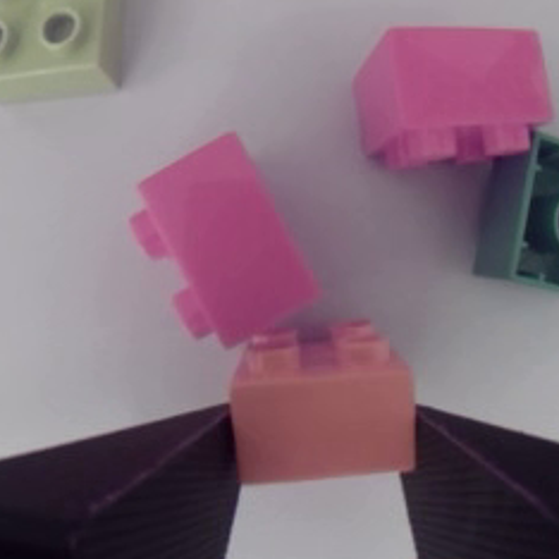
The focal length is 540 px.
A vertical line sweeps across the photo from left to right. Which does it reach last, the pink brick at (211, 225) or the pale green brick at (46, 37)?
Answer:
the pink brick
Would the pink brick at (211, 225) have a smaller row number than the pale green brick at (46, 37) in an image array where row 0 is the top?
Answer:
no
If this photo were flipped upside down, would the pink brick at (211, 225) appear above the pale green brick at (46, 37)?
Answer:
yes
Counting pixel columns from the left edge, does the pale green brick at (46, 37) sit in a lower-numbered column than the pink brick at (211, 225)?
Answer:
yes
